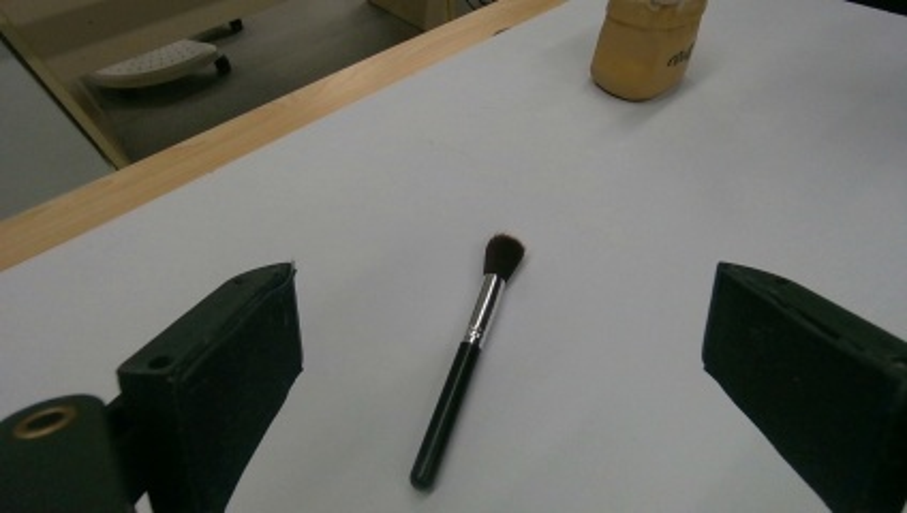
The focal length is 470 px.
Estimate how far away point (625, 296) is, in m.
0.271
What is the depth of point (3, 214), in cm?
115.9
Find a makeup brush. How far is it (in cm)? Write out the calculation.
Position in the image: (467, 362)
Endpoints: (412, 485), (510, 236)
Apparent size = √((510 - 412)² + (485 - 236)²) = 268 px
Physical size ≈ 14.6 cm
Depth = focal length × physical size / apparent size = 470 × 14.6 / 268 = 25.6 cm
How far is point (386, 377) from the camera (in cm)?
25.1
